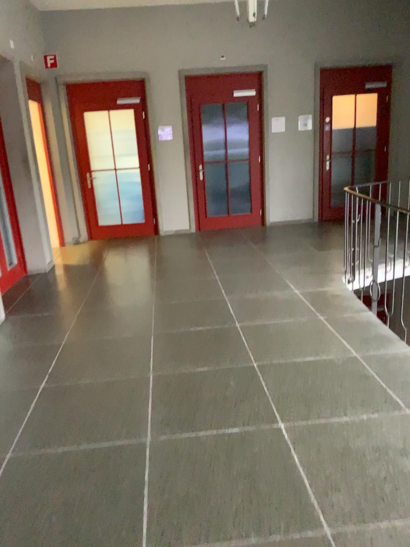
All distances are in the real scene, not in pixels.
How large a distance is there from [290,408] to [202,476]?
2.29 ft

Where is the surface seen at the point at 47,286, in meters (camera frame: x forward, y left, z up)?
(4.97, 1.72, -0.21)

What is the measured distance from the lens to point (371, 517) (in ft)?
5.78

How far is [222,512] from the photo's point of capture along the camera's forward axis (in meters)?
1.81

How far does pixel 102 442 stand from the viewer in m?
2.29

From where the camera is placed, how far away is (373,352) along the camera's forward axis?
3.09 m

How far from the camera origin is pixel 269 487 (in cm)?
193

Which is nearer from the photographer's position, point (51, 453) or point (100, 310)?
point (51, 453)

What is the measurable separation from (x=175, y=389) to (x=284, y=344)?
94 cm

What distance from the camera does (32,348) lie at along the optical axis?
346 cm

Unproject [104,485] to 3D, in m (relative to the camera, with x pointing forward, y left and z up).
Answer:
(1.99, 0.44, -0.95)

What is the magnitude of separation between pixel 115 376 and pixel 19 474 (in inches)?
36.8

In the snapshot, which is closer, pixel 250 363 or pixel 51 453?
pixel 51 453

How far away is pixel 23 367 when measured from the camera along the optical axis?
10.3 feet

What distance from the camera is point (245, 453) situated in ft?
7.05

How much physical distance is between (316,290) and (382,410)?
6.56 ft

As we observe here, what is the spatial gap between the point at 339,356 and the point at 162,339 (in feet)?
4.25

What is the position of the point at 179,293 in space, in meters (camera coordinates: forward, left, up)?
(4.49, 0.25, -0.25)

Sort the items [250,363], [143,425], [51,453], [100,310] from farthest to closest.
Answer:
[100,310]
[250,363]
[143,425]
[51,453]

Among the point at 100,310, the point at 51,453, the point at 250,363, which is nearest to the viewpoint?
the point at 51,453

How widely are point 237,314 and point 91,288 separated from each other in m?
1.75

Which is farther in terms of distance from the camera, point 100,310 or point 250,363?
point 100,310

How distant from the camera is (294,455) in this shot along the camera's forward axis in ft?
6.93
